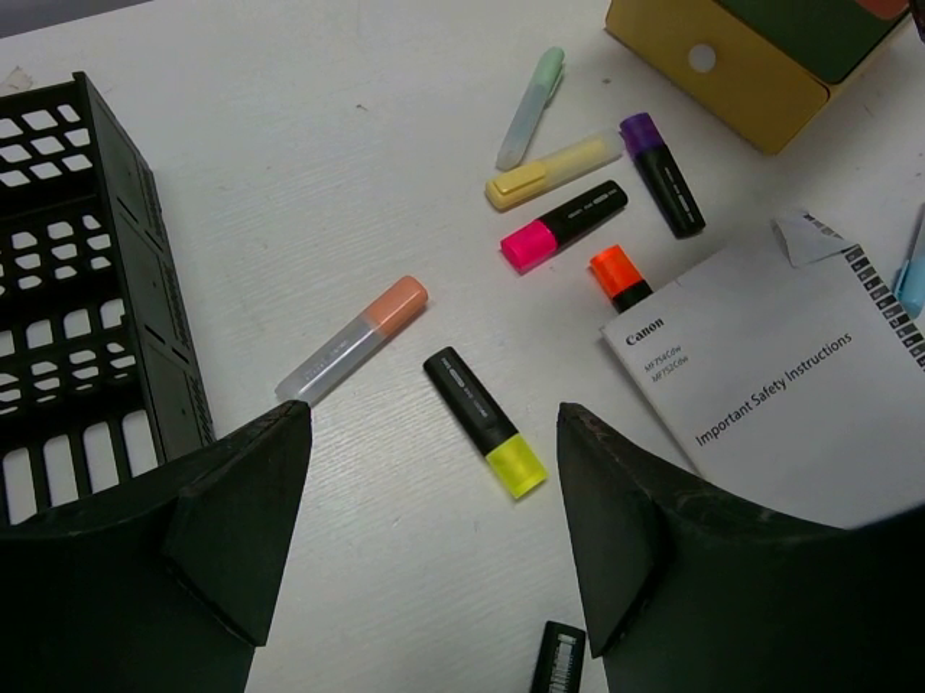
If we only count the gripper's forward direction, how far is the Canon safety booklet from the fingertips?
Around 6.1 inches forward.
Does aligning the hand with the Canon safety booklet involve moving right? Write 1 for yes and 0 for no.
1
